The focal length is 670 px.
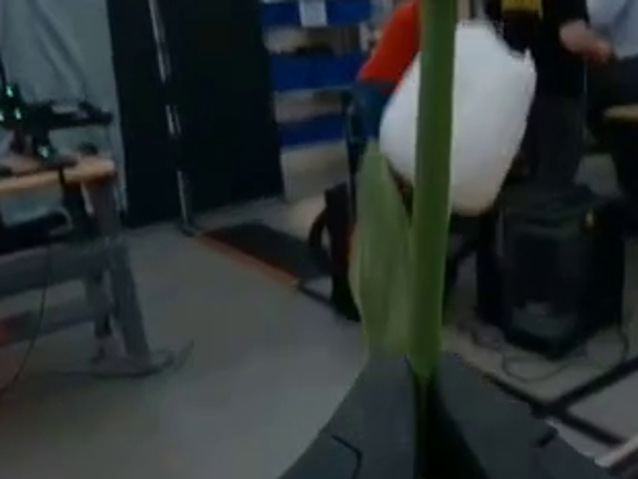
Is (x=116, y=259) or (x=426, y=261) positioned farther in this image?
(x=116, y=259)

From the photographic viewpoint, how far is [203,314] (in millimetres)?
3146

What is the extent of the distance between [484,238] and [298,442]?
1100 mm

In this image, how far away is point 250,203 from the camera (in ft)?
16.273

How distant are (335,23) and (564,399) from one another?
4218mm

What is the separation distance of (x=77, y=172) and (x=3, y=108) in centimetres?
52.4

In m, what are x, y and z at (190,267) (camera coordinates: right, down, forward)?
(-0.719, 0.163, 3.863)

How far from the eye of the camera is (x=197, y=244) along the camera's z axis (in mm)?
4259

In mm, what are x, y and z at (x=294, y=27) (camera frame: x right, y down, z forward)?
(-185, -1670, 5396)

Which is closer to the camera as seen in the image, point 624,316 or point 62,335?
point 624,316

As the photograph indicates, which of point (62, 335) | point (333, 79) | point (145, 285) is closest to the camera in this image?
point (62, 335)

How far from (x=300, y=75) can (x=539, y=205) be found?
3345 millimetres

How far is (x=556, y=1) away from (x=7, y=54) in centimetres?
316.5

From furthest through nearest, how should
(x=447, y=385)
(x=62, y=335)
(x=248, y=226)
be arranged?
1. (x=248, y=226)
2. (x=62, y=335)
3. (x=447, y=385)

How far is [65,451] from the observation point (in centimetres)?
216.1

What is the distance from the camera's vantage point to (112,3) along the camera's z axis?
14.297ft

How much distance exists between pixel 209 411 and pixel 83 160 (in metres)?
1.040

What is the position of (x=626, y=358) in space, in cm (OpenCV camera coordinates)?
(108.2, 41.8, 225.9)

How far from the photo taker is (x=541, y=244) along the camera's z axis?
2297mm

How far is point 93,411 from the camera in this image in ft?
7.808

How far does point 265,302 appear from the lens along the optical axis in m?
3.194

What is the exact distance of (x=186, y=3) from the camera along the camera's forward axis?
14.812 ft

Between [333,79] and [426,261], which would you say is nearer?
[426,261]
